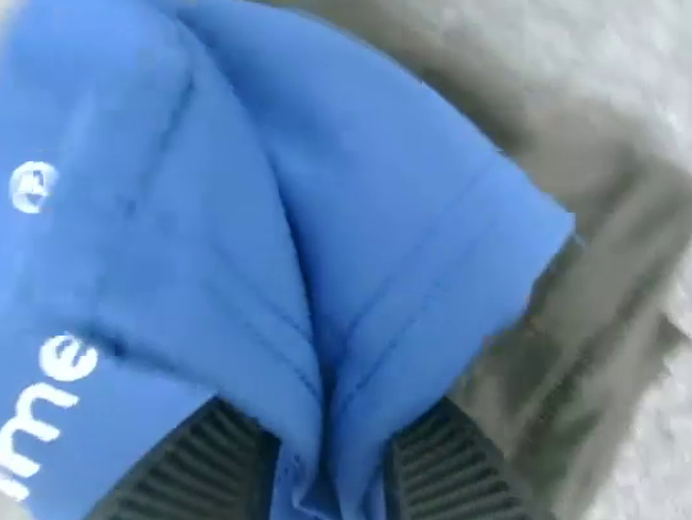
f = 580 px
### Looking at this photo, is the spot at pixel column 232, row 457 or the spot at pixel column 509, row 67 farther from where the picture was taken?
The spot at pixel column 509, row 67, it's more distant.

### What distance is there between the spot at pixel column 232, row 457 and the spot at pixel column 635, row 357? Roughly is fine.
They're about 0.11 meters apart.

### what is distance of the spot at pixel column 647, row 27 to the camera
Roughly is fine.
I'd estimate 0.17 meters.

### What's the distance between the spot at pixel column 509, row 67 and the spot at pixel column 301, row 451? Roughly is fine.
Estimated: 0.13 meters.

### Need the camera-distance difference: the spot at pixel column 477, row 44 minus the spot at pixel column 339, row 429. Roughly is fine.
The spot at pixel column 477, row 44 is farther by 0.07 meters.

### which of the spot at pixel column 301, row 451 and the spot at pixel column 635, row 357 does the camera see from farther away
The farther one is the spot at pixel column 635, row 357.

